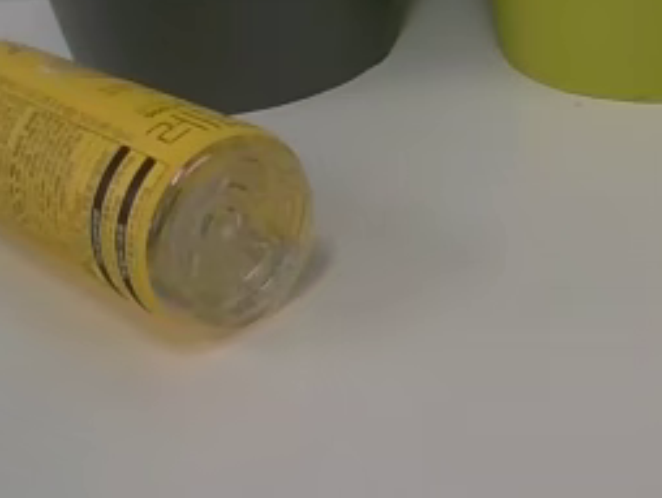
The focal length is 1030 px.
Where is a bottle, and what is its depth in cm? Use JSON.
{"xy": [149, 199], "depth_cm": 27.7}
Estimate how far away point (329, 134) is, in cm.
42.5
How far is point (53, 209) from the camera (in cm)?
30.7
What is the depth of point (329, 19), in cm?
44.6
